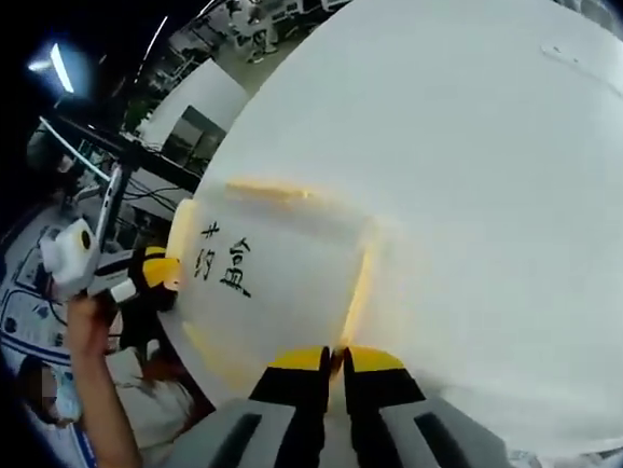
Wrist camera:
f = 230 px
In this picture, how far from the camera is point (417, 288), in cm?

13.3

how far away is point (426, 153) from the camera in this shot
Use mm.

157

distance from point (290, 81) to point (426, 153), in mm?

271

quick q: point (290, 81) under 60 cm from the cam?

Yes

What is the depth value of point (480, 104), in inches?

5.5

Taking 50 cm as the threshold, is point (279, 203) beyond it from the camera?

No

